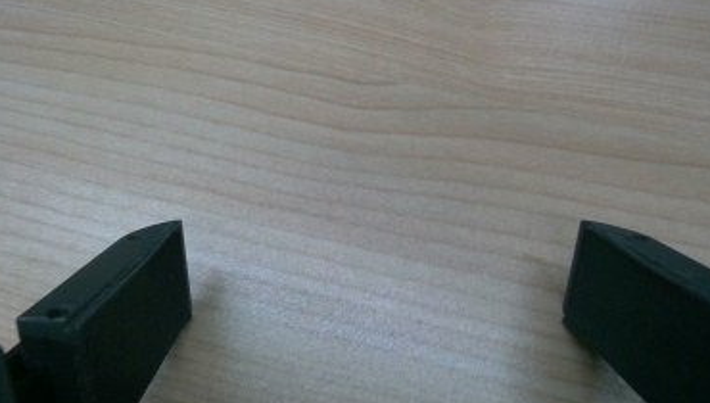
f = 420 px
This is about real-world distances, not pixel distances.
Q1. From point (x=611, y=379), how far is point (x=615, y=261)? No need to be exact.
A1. 4 cm

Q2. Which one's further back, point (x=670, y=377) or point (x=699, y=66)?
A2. Point (x=699, y=66)

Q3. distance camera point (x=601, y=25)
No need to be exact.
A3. 15 cm

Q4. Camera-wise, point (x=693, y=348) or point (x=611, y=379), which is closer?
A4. Point (x=693, y=348)

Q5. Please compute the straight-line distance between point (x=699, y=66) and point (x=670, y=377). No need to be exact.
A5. 12 cm

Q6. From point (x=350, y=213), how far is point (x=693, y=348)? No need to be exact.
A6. 7 cm

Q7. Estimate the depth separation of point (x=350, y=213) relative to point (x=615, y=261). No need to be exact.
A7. 4 cm

